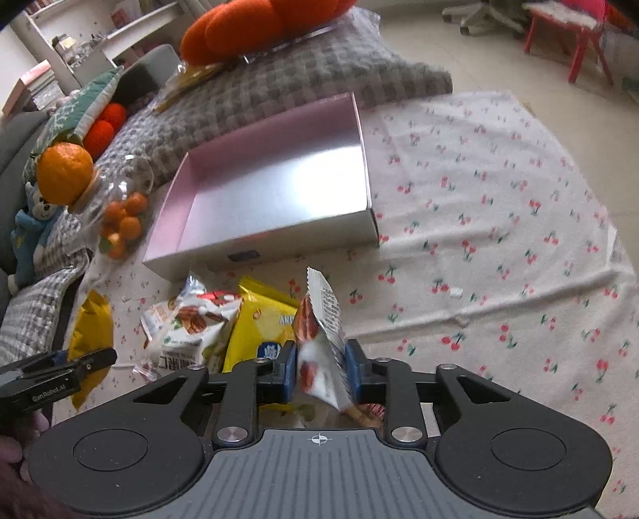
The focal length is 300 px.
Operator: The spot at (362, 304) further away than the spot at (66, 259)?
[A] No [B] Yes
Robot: A
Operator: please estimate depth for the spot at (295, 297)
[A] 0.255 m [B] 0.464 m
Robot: A
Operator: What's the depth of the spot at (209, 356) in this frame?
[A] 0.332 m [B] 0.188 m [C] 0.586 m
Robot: B
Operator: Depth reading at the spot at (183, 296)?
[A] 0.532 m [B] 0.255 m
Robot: B
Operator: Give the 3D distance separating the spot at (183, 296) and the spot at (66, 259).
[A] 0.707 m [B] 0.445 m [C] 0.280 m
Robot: B
